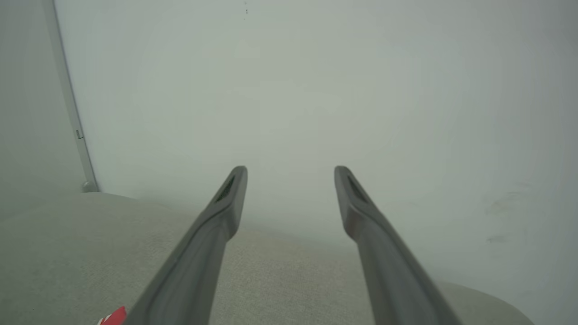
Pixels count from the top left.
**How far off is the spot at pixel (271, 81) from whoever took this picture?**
564 mm

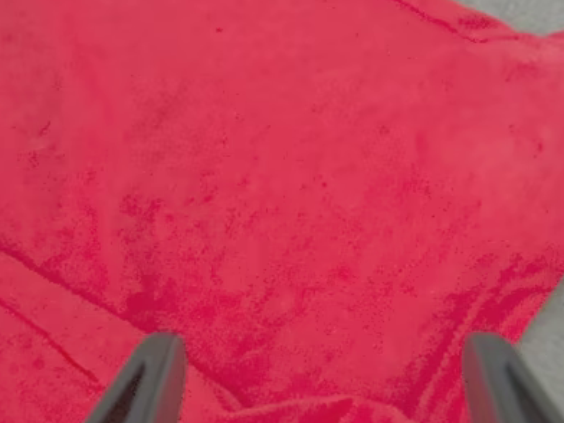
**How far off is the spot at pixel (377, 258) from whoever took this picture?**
208 mm

